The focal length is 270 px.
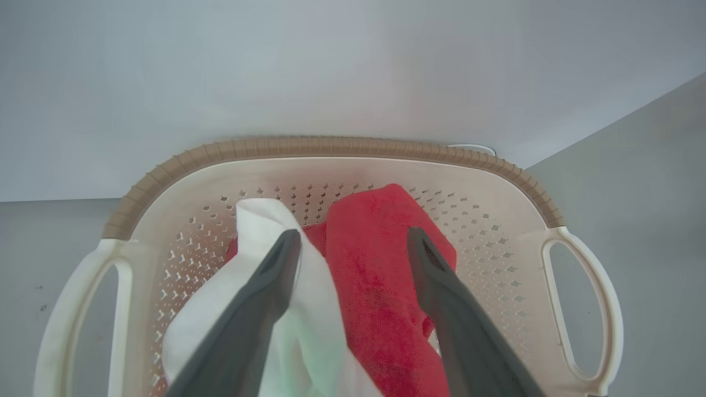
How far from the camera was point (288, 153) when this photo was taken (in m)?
0.176

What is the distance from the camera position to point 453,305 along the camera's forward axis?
0.067 meters

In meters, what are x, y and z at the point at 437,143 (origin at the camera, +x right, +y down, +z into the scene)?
(0.061, -0.034, 0.193)

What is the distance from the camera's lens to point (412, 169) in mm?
196

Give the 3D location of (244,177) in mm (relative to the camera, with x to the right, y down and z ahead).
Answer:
(-74, -9, 183)

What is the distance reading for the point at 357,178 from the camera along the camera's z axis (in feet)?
0.652

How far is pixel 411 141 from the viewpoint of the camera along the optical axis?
187 millimetres

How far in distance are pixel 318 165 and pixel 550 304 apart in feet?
0.597

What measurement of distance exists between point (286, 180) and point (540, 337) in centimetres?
20.7

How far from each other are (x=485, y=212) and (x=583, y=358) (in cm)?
29.3

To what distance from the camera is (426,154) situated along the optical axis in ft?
0.621

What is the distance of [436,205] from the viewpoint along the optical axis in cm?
22.4

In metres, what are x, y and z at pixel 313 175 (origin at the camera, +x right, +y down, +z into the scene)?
(-0.028, -0.011, 0.192)

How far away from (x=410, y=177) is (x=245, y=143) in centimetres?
11.7

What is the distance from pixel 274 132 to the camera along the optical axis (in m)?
0.166

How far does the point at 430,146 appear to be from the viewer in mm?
188

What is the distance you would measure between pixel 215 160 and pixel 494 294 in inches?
9.02

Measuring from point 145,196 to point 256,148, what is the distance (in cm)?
7.5
